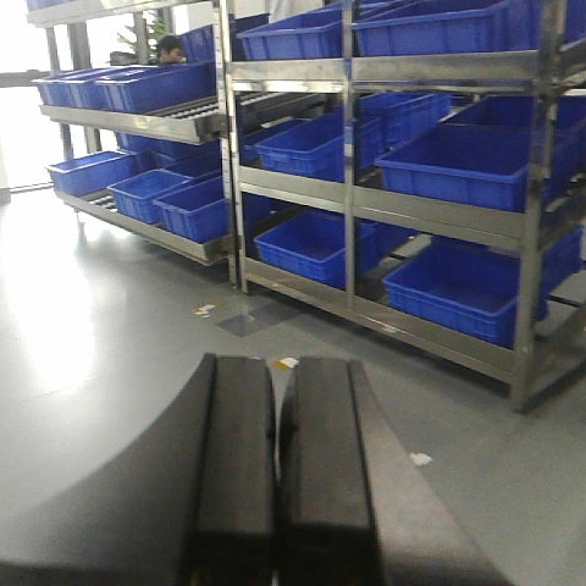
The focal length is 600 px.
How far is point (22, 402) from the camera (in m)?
1.862
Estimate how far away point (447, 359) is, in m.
1.964
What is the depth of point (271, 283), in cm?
237.9
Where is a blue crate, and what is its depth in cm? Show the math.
Location: (82, 176)
Edges: (54, 183), (135, 161)
Apparent size = √((135 - 54)² + (183 - 161)²) = 84 px
True size ≈ 48.7 cm
Distance = focal length × true size / apparent size = 600 × 48.7 / 84 = 347.9 cm
